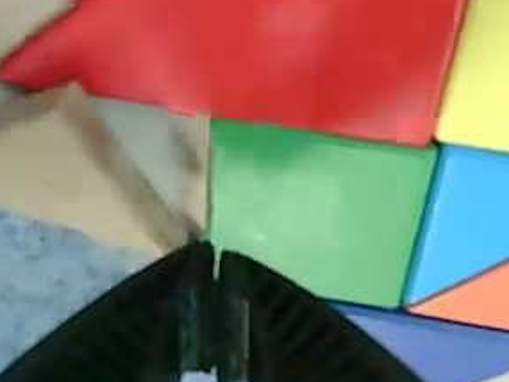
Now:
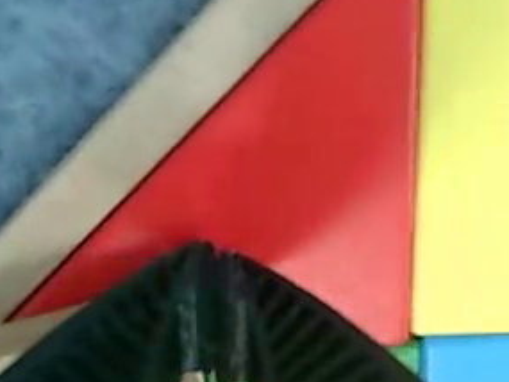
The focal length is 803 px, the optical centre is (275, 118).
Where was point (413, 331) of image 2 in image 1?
[435, 136]
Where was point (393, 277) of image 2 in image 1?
[425, 74]
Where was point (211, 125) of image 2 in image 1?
out of view
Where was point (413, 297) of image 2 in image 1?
[441, 99]
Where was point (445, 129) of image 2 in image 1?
out of view
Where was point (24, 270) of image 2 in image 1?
out of view
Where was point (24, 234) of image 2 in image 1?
out of view
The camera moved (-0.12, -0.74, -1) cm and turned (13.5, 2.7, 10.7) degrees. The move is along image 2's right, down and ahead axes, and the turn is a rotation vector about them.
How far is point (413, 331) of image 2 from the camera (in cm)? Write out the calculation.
In image 1: (435, 136)
Lens distortion: small
With the camera's turn undone = (435, 136) rotated by (-13.5, -2.7, -10.7) degrees = (419, 300)
Parallax in y = 300 − 331 = -31 px
Pixels from centre = 300 − 118 = 182 px
Depth = (focal length × move down − pixels from centre × move ahead) ÷ parallax = (803 × (-0.74) − 182 × (-1)) ÷ (-31) = (-594.22 − (-182)) ÷ (-31) = -412.22 ÷ (-31) = 13.3 cm
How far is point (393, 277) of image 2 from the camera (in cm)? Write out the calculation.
In image 1: (425, 74)
Lens distortion: small
With the camera's turn undone = (425, 74) rotated by (-13.5, -2.7, -10.7) degrees = (395, 239)
Parallax in y = 239 − 277 = -38 px
Pixels from centre = 239 − 118 = 121 px
Depth = (focal length × move down − pixels from centre × move ahead) ÷ parallax = (803 × (-0.74) − 121 × (-1)) ÷ (-38) = (-594.22 − (-121)) ÷ (-38) = -473.22 ÷ (-38) = 12.5 cm
